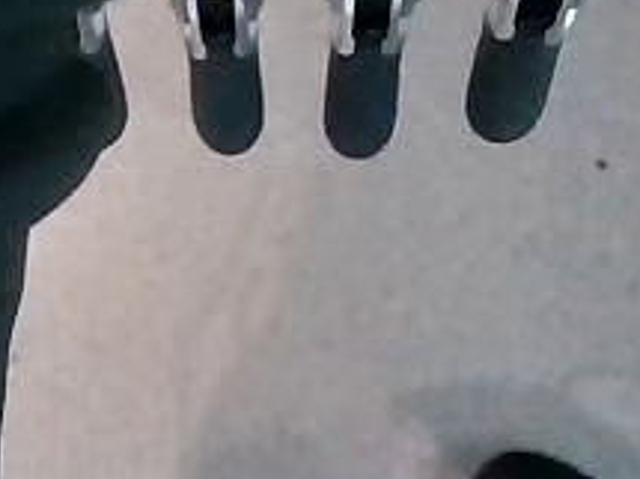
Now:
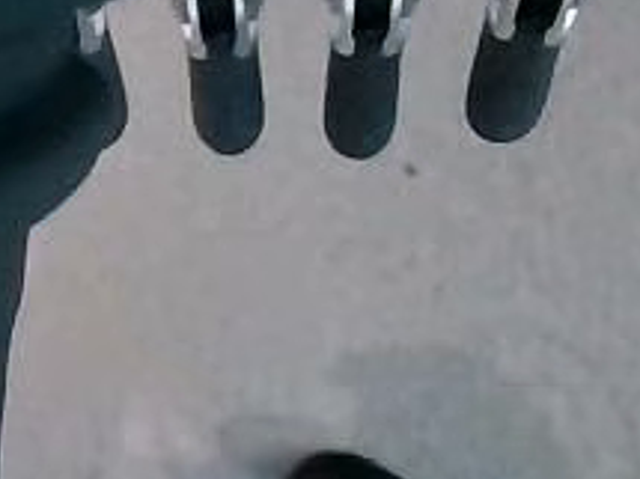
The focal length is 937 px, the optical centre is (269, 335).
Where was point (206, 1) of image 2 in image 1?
on the gripper
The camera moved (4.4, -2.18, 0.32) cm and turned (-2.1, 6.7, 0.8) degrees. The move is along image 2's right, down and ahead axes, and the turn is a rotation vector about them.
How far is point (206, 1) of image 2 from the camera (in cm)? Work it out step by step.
Same point in image 1: it moves with the camera, so can't triangulate
Estimated depth ≈ 16.4 cm
